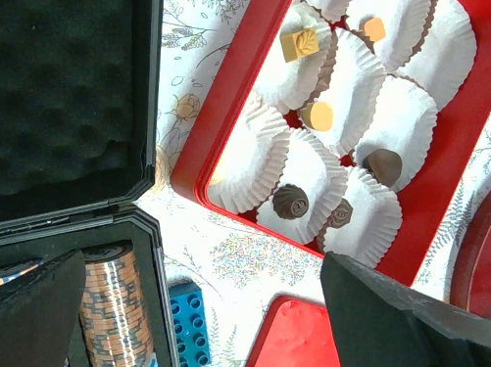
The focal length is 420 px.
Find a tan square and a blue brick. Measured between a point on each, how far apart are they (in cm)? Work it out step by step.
Tan square: pixel (299, 43), depth: about 30.9 cm
Blue brick: pixel (189, 324), depth: about 31.5 cm
Difference in the image plane: about 22.3 cm
Depth difference = 31.5 - 30.9 = 0.6 cm
Total distance = sqrt(difference in the image plane^2 + depth difference^2) = sqrt(22.3^2 + 0.6^2) = 22.3 cm
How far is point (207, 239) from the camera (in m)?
0.330
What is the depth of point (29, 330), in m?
0.103
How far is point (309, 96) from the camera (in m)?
0.312
